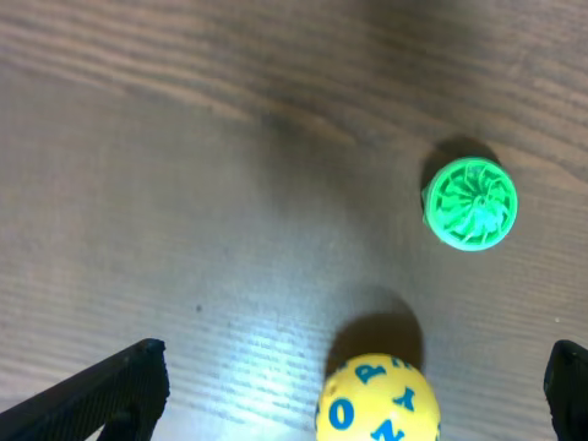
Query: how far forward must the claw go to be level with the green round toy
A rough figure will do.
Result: approximately 13 centimetres
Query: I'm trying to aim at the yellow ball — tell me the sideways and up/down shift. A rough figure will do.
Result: right: 1 centimetre and down: 9 centimetres
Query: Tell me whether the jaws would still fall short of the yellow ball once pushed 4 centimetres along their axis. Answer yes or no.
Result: yes
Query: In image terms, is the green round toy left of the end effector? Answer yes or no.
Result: no
